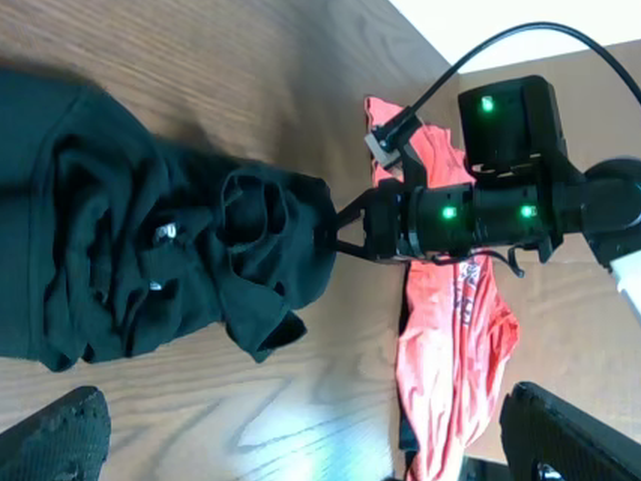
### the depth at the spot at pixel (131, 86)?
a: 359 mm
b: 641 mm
a

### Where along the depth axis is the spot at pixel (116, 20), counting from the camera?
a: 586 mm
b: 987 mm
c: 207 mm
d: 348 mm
d

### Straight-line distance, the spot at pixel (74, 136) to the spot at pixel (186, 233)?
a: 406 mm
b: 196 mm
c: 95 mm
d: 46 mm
c

